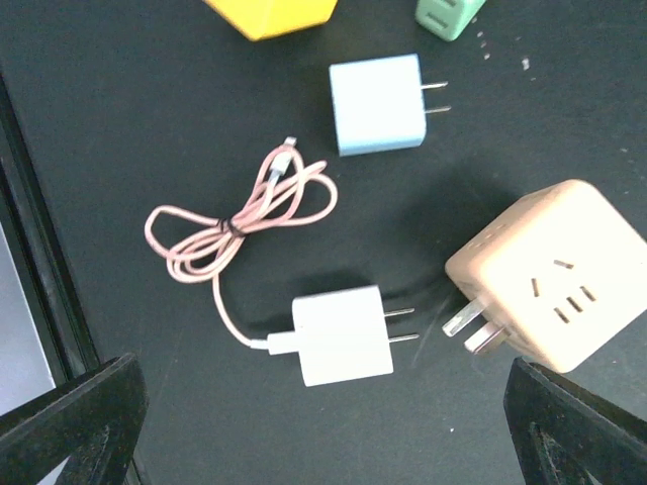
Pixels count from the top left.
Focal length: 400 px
To switch this shot from landscape to portrait, suppose you rotate it a quarter turn to the right, clockwise. Would the white plug adapter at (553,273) then sit above or below the teal plastic power strip?
below
If I drag the teal plastic power strip straight away from the white plug adapter, which way does it move in the image, left or right?
left
Taking image rows numbered from the bottom, is the row of the white plug adapter minus the row of the teal plastic power strip negative or positive?
negative
